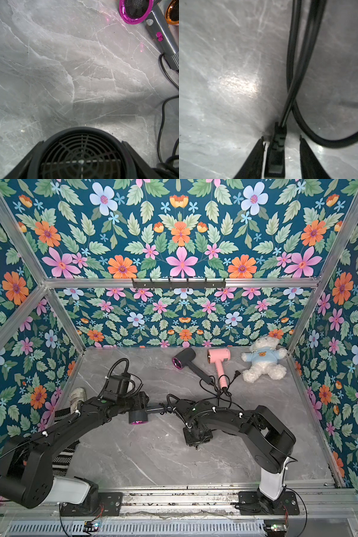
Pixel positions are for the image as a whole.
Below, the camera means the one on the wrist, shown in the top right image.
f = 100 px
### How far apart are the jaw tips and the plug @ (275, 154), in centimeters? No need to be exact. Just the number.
2

